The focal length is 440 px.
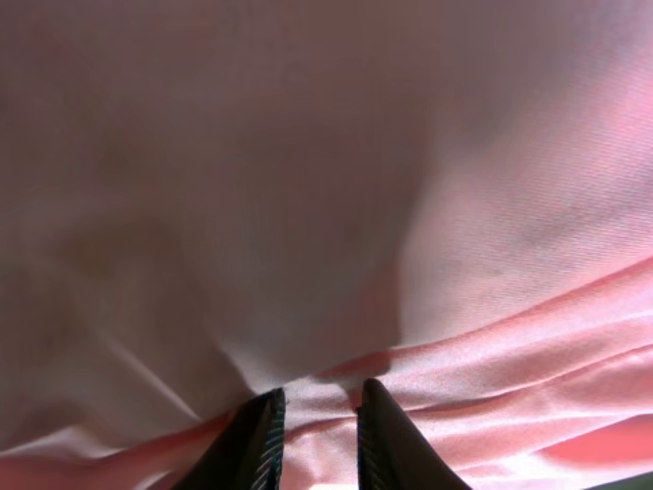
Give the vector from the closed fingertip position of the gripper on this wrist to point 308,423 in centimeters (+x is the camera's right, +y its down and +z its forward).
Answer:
(-0.1, 1.3, 2.1)

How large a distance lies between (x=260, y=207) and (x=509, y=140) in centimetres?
4.5

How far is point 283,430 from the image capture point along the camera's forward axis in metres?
0.111

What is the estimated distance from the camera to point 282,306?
0.089m

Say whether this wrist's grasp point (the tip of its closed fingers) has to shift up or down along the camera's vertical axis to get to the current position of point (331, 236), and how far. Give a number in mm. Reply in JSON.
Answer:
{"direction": "up", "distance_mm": 36}

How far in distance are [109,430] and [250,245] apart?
58 millimetres

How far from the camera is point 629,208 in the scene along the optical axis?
3.68 inches

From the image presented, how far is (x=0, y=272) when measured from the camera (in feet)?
0.235

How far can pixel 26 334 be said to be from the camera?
0.259ft

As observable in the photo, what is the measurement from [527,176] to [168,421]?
0.094 metres

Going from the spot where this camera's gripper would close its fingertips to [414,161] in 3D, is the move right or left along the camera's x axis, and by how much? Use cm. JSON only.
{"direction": "right", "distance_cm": 1.9}

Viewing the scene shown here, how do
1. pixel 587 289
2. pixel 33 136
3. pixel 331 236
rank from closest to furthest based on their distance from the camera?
pixel 33 136 → pixel 331 236 → pixel 587 289

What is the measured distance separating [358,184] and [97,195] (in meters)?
0.043

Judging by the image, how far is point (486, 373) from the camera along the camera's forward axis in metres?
0.118

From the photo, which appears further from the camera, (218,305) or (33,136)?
(218,305)

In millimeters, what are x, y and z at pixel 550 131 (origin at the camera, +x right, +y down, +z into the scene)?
(40, -20, 80)

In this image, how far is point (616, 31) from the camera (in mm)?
70

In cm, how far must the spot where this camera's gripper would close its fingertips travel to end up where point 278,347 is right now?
1.3

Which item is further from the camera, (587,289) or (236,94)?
(587,289)

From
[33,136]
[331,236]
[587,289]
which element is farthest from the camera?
[587,289]

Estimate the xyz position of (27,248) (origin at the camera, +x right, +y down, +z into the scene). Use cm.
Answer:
(-4.9, 0.1, 7.1)

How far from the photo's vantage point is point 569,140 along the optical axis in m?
0.082

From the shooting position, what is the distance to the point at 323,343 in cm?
9.8

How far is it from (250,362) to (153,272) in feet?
0.101

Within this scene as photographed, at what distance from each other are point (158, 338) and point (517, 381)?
0.096 meters

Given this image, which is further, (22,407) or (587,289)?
(587,289)

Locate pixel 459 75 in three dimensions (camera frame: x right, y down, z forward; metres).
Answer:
(0.021, -0.026, 0.069)
